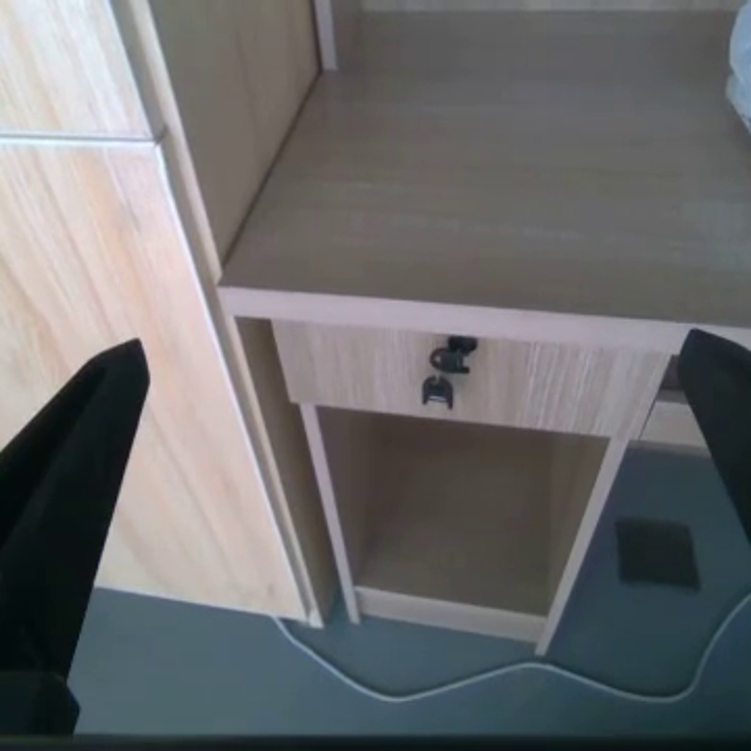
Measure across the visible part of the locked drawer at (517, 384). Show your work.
Physical span ≈ 28.6 cm
Endpoints: (283, 365), (653, 395)
Span in pixels = √((653 − 283)² + (395 − 365)²) = 371 px
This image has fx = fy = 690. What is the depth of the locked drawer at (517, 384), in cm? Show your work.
Depth = focal length × physical span ÷ span in pixels = 690 × 28.6 ÷ 371 = 53.2 cm
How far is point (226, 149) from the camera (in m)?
0.48
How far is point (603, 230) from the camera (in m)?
0.50
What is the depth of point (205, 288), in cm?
49.2
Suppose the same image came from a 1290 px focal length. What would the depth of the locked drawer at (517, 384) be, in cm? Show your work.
Depth = focal length × physical span ÷ span in pixels = 1290 × 28.6 ÷ 371 = 99.4 cm
